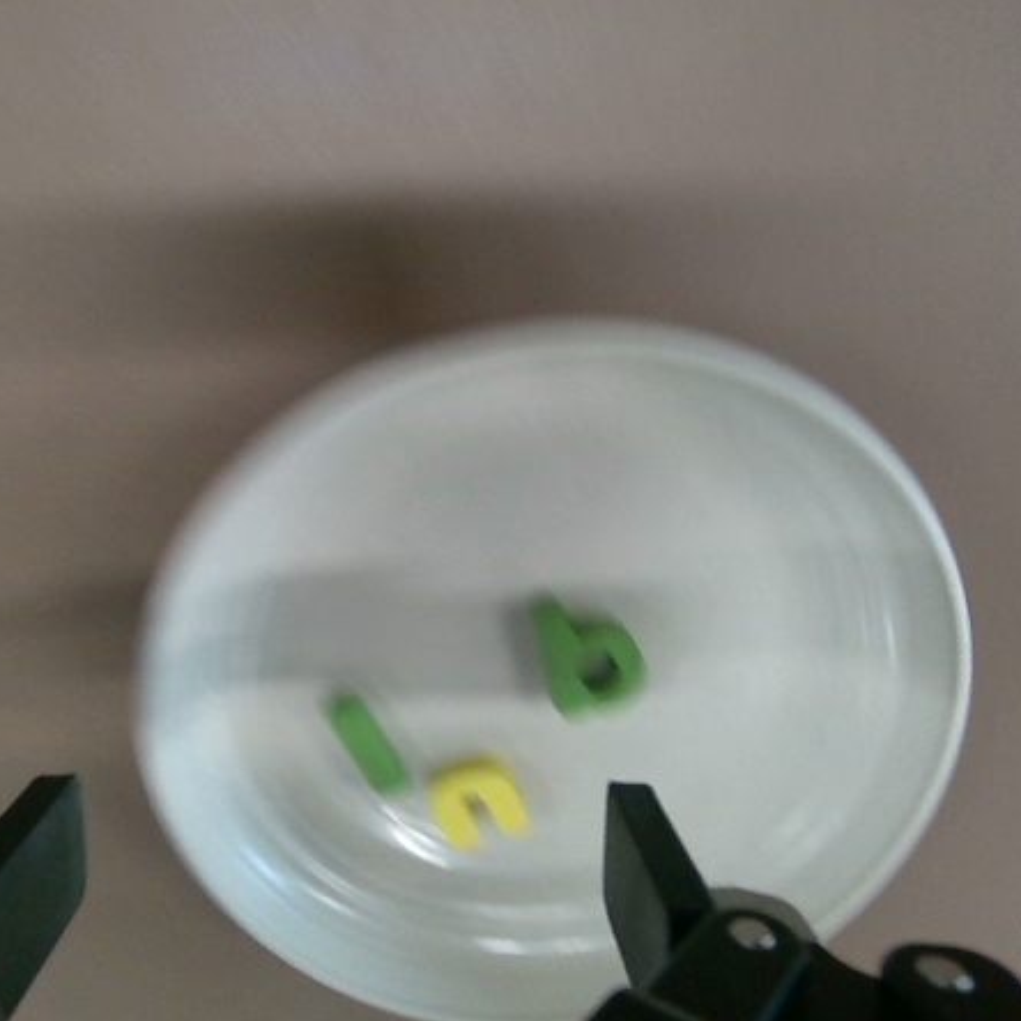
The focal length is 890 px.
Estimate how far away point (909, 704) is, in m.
0.218
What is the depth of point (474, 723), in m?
0.237
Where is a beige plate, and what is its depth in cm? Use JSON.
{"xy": [819, 520], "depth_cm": 21.2}
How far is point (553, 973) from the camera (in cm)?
25.3
